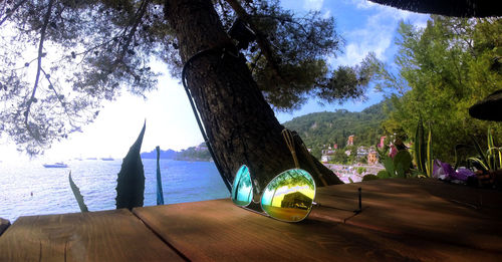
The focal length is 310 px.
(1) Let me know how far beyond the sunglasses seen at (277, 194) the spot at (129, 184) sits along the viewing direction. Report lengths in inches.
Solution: 6.5
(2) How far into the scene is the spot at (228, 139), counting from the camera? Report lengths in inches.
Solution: 25.0
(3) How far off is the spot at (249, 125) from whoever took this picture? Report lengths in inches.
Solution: 25.0
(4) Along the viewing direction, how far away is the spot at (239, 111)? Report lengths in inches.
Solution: 25.2
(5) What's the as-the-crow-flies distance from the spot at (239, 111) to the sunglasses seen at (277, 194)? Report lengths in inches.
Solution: 9.9
